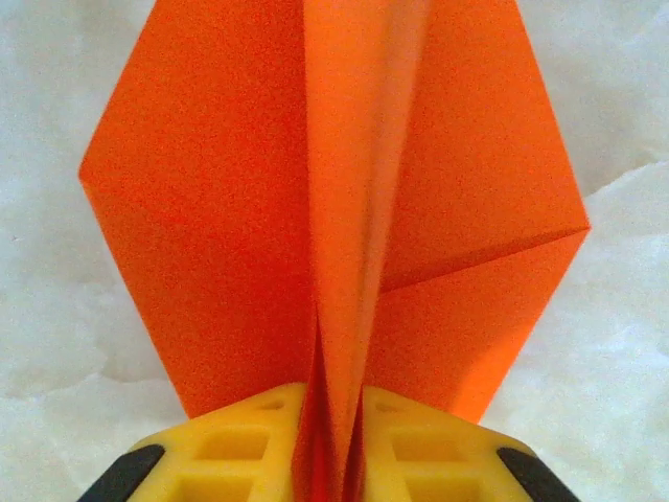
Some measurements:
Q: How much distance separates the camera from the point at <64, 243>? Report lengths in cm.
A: Around 9.6 cm.
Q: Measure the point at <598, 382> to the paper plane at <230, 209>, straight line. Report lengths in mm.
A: Around 100 mm.
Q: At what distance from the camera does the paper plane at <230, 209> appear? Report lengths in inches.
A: Around 3.3 in.
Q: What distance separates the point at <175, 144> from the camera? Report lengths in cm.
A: Around 8.2 cm.
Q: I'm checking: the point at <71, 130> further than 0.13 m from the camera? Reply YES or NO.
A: NO.
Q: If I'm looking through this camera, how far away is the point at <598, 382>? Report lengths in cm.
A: Around 10.3 cm.
